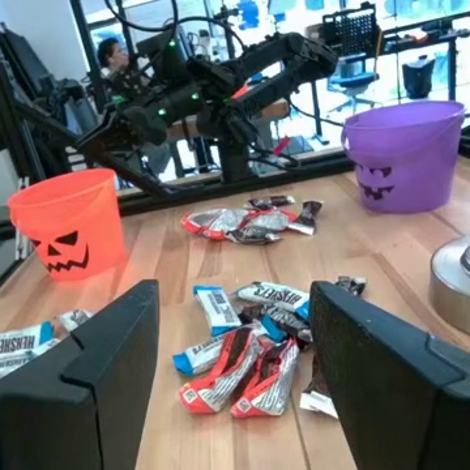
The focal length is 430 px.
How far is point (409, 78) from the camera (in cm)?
375.1
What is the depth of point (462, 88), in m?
3.835
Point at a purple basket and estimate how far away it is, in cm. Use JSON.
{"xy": [400, 139], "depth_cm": 49.1}
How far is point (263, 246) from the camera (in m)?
0.536
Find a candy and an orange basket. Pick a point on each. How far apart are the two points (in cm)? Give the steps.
Candy: at (264, 398), depth ≈ 29.1 cm
Orange basket: at (64, 210), depth ≈ 51.9 cm
Difference in the image plane ≈ 25.6 cm
Depth difference = 51.9 - 29.1 = 22.8 cm
Distance = sqrt(difference in the image plane^2 + depth difference^2) = sqrt(25.6^2 + 22.8^2) = 34.3 cm
